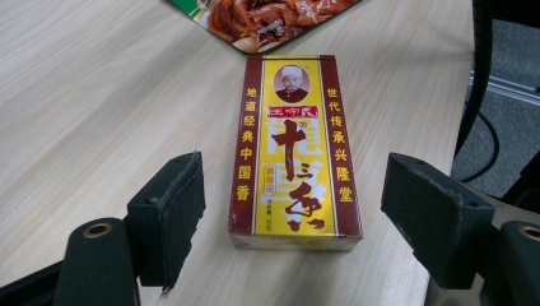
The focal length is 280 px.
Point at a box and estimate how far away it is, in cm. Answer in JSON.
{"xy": [293, 213], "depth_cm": 12.2}
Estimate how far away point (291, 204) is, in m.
0.125
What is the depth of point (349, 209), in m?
0.123
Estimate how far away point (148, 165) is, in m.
0.166
